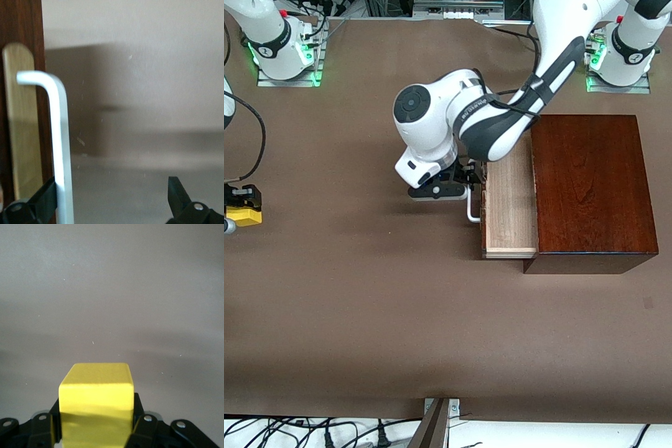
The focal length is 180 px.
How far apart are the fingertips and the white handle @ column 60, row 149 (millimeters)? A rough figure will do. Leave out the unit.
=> 63
